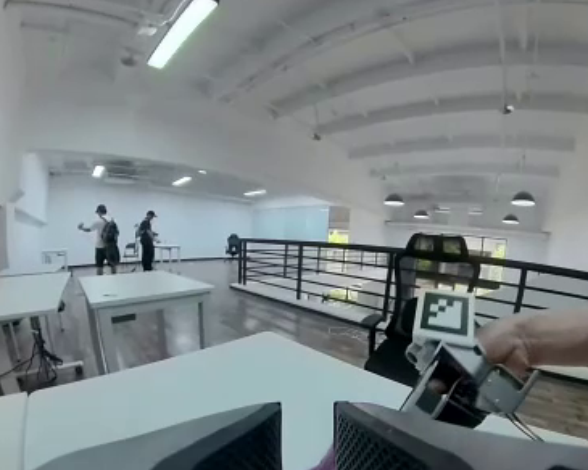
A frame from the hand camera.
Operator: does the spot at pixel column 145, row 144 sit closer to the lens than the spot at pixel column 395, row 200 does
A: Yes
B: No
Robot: A
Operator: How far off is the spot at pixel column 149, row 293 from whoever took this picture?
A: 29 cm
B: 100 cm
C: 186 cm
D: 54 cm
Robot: B
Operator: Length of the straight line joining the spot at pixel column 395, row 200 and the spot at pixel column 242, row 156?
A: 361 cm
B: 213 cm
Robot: A
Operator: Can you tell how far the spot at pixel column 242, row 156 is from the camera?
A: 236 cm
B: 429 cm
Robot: B
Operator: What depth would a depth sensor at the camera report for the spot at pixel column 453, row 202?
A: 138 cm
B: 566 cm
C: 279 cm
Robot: B
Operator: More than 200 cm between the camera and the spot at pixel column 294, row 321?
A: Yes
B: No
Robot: A
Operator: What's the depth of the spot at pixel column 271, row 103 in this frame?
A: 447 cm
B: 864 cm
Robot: A
